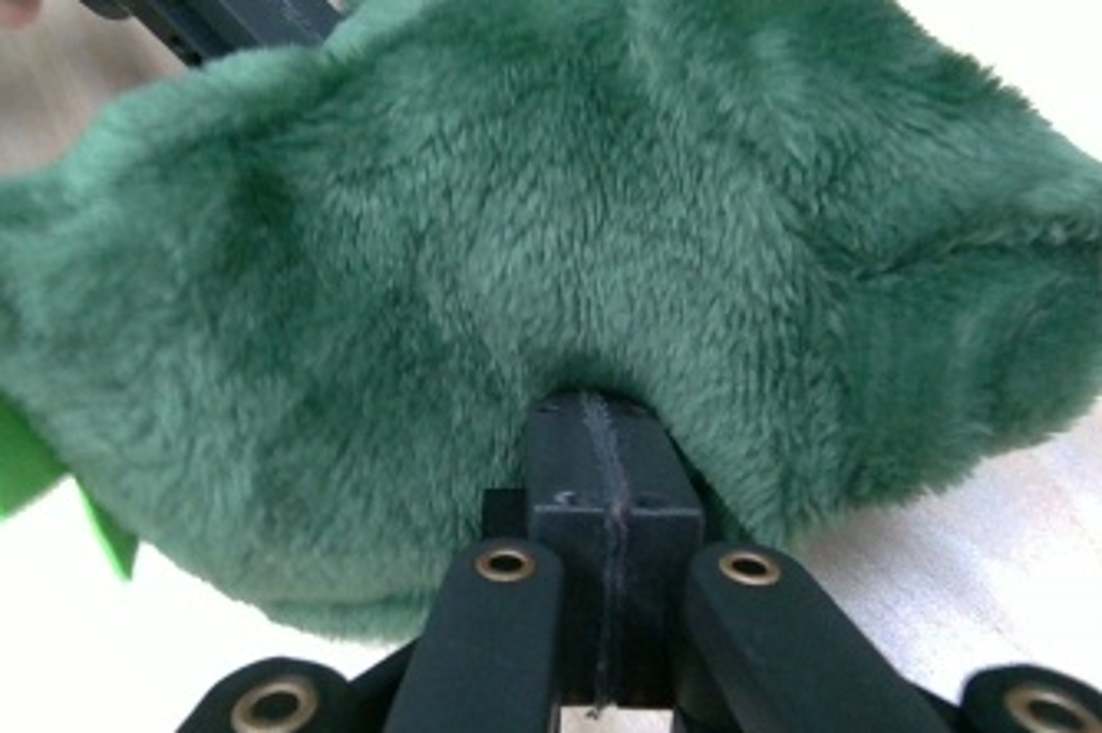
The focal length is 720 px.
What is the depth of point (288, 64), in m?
0.100
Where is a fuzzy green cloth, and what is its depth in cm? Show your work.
Pixel: (717, 206)
Edges: (15, 403), (1079, 154)
Apparent span = √((1079 - 15)² + (403 - 154)²) = 1093 px
Real span ≈ 15.1 cm
Distance = focal length · real span / apparent span = 720 · 15.1 / 1093 = 9.9 cm
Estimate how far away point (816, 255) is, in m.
0.101
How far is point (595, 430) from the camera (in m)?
0.088
